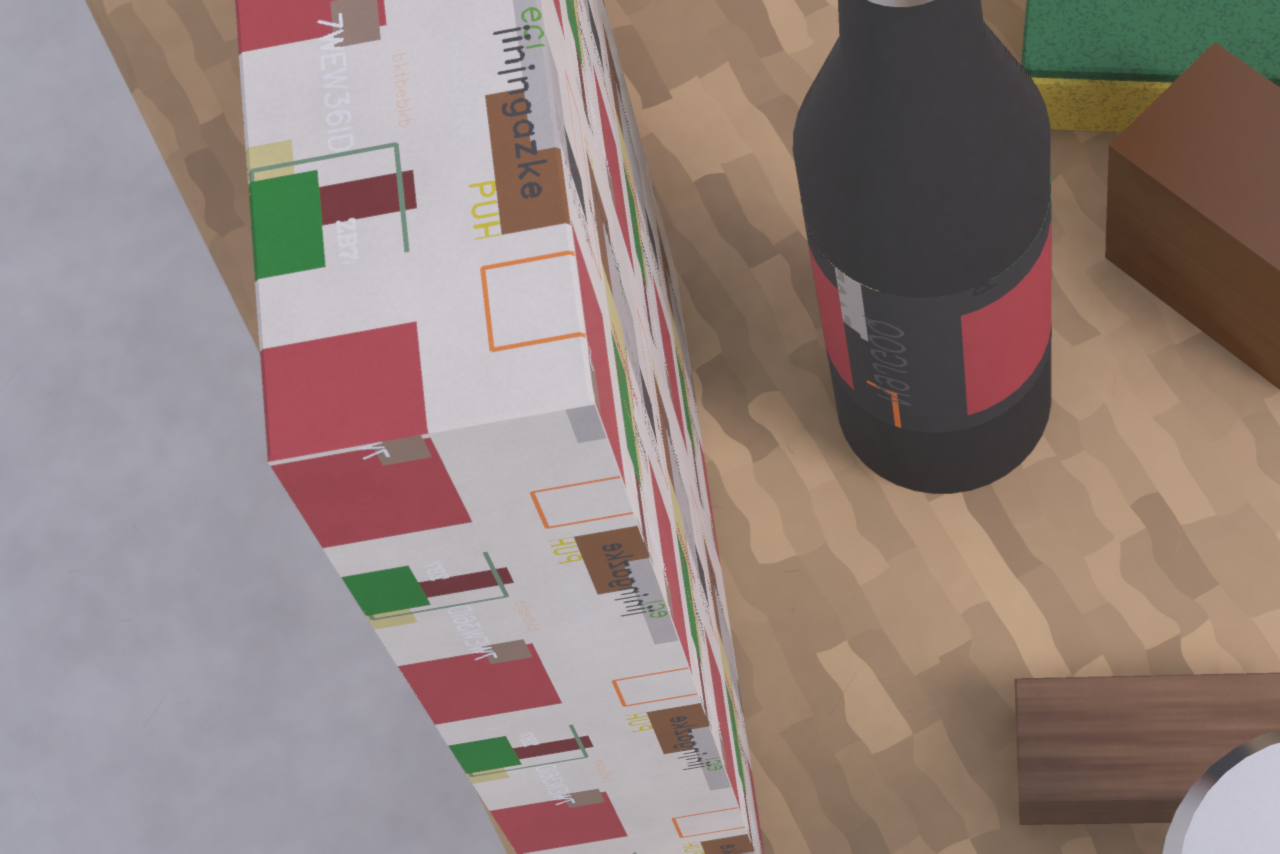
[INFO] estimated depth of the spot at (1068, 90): 758 mm
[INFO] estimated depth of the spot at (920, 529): 732 mm
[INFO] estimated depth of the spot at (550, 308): 435 mm
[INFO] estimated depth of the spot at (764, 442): 750 mm
